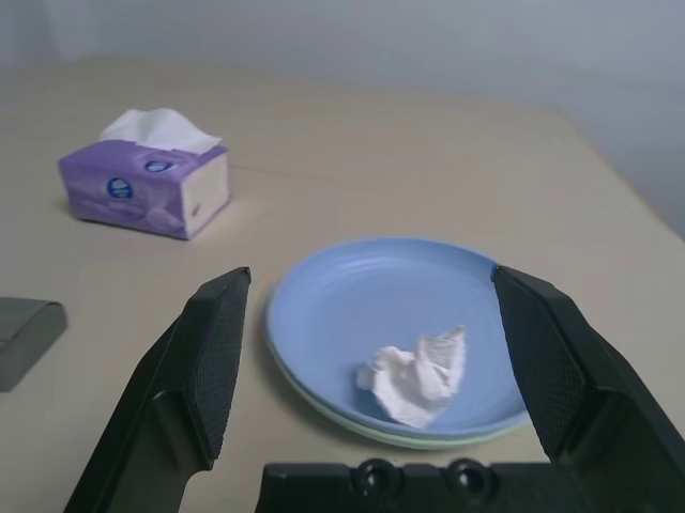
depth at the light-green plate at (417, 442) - 219 mm
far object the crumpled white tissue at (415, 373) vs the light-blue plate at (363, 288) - the light-blue plate
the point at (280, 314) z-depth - 288 mm
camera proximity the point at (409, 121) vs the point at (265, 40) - the point at (409, 121)
